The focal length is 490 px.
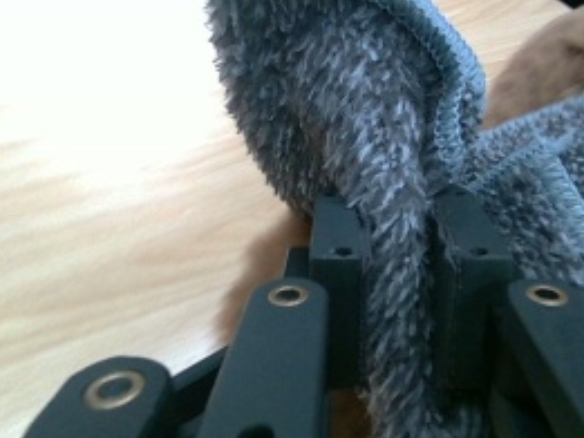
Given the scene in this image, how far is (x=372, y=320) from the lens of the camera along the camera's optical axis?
0.302 feet

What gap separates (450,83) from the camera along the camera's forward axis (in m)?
0.115

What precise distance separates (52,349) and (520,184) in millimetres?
187

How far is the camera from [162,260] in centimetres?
23.8

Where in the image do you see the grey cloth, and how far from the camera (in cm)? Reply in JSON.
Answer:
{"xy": [379, 106], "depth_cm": 10.8}

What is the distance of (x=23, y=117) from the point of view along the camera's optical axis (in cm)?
28.9

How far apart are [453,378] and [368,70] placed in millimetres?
70

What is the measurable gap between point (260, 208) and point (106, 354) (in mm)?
101

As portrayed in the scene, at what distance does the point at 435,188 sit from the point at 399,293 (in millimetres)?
30

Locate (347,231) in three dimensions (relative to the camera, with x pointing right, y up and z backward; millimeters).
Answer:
(11, -2, -92)

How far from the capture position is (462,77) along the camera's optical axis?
0.373 feet

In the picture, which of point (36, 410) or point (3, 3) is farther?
point (3, 3)

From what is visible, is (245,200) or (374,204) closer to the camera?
(374,204)

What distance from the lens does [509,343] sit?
7.1 centimetres

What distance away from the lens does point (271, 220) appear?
0.852ft

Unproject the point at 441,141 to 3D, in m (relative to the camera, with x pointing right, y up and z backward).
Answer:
(0.036, 0.018, -0.113)

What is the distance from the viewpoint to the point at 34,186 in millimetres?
259
